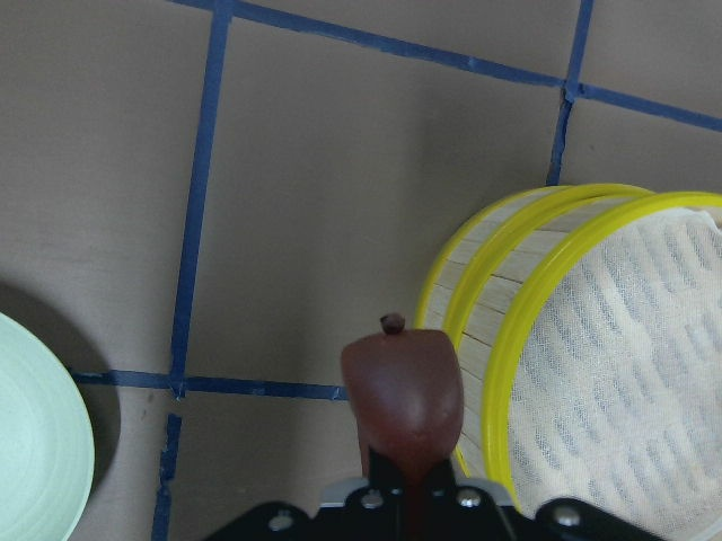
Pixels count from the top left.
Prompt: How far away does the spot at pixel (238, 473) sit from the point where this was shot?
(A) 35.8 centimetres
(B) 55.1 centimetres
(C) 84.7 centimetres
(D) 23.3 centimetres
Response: (A)

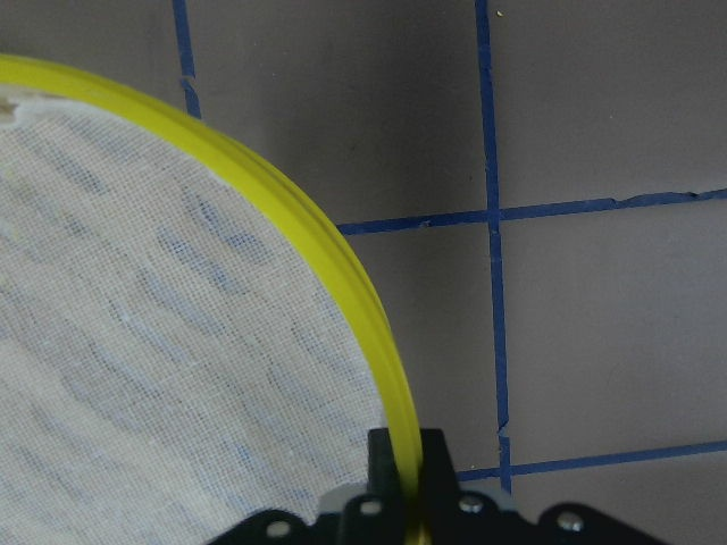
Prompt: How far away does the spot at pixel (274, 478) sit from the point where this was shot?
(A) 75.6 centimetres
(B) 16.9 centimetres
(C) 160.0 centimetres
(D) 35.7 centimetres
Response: (B)

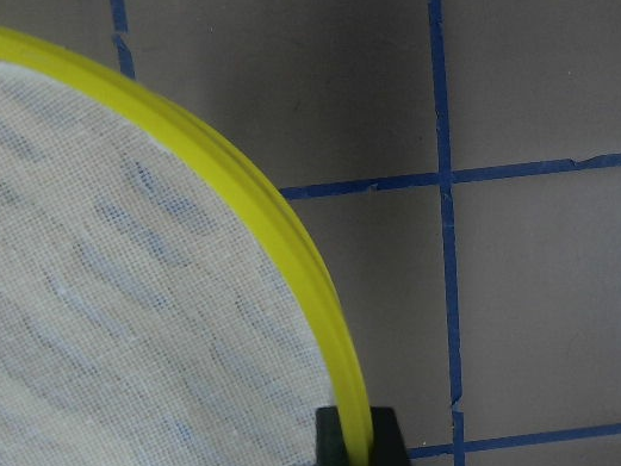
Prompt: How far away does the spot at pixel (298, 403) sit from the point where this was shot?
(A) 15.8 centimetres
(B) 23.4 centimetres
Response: (A)

